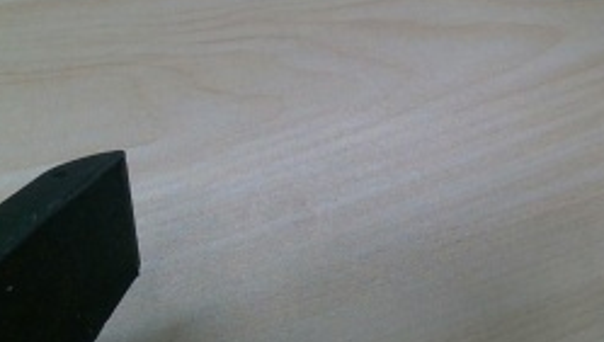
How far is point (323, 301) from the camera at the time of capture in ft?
0.48

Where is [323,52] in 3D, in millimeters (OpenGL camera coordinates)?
(9, 46, -203)

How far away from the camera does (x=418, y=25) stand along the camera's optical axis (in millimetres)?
216

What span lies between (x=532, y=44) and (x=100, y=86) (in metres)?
0.17

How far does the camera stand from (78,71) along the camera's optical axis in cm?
19.2

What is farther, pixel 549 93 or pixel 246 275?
pixel 549 93

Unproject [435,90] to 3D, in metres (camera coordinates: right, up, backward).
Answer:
(0.051, 0.030, -0.195)

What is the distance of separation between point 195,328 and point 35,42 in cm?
12.7

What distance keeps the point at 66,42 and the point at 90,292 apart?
14.4 cm

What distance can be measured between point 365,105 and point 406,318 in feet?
0.26

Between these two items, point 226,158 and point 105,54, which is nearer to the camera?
point 226,158

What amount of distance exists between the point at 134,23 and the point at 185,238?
0.10m

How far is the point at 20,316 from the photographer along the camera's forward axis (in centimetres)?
6.8

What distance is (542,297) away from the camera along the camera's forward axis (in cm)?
15.0

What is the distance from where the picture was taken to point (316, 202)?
0.17 meters

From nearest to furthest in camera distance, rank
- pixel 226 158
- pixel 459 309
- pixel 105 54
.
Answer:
pixel 459 309 < pixel 226 158 < pixel 105 54

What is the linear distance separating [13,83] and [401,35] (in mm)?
144

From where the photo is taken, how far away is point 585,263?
156mm

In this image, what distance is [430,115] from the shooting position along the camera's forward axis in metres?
0.19

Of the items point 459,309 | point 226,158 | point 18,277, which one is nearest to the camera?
point 18,277

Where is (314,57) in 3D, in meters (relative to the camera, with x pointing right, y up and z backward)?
(0.005, 0.044, -0.201)

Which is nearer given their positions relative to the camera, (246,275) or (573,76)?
(246,275)

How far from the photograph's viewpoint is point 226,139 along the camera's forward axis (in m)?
0.18
